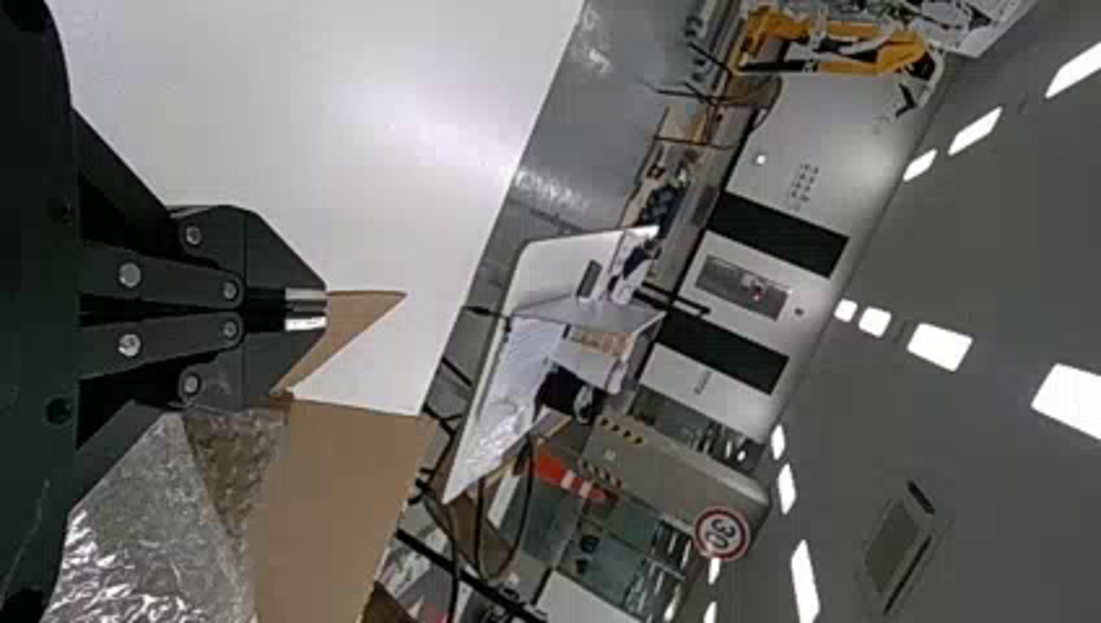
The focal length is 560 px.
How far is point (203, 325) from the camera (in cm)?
12.2
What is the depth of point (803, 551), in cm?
541.2
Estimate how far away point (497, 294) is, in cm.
283.2
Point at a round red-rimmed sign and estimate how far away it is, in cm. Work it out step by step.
Position in the image: (720, 533)
Opposite edges: (694, 534), (749, 534)
Size in pixels = 749 − 694 = 55 px
Actual size ≈ 43.5 cm
Depth = focal length × actual size ÷ size in pixels = 560 × 43.5 ÷ 55 = 442.9 cm
